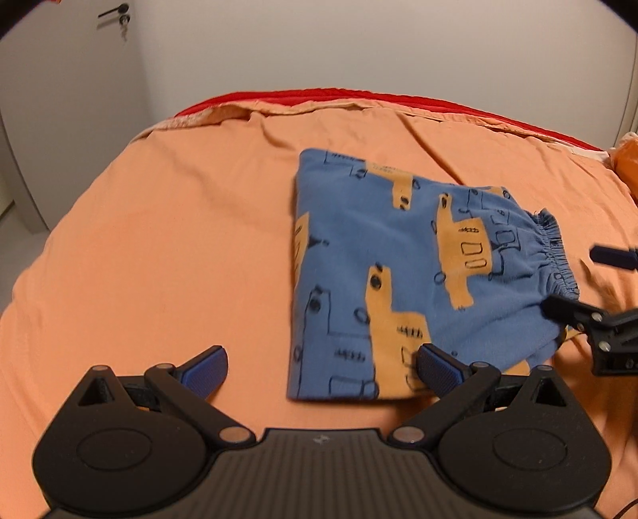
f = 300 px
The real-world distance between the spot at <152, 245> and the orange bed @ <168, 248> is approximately 1.8 cm.
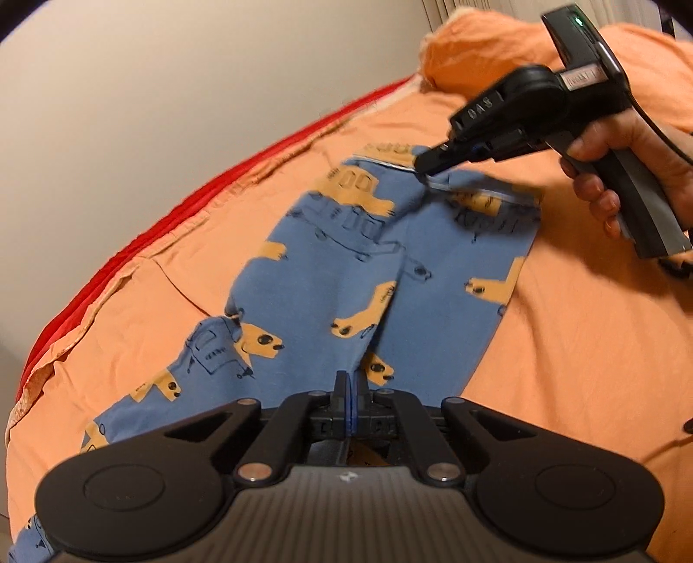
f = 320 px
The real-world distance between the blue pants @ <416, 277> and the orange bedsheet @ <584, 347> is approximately 12.5 cm.
